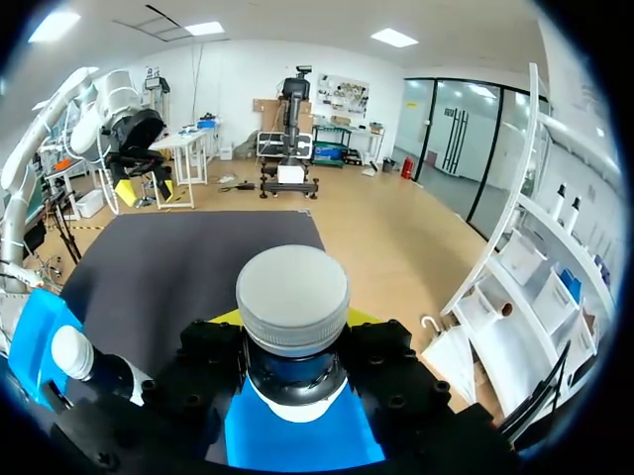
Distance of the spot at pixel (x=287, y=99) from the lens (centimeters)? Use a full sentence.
The estimated depth of the spot at pixel (x=287, y=99) from the camera is 201.9 cm.

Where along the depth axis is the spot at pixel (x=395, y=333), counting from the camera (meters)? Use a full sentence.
The spot at pixel (x=395, y=333) is at a depth of 0.077 m.

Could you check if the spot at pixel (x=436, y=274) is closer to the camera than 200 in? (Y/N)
Y

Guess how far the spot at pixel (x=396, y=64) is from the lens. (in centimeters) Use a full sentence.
Measured from the camera, the spot at pixel (x=396, y=64) is 318.4 cm away.

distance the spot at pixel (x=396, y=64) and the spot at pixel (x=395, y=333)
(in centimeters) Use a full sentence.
A straight line from the spot at pixel (x=396, y=64) to the spot at pixel (x=395, y=333) would be 524.0 cm long.

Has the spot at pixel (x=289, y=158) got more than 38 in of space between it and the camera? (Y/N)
Y

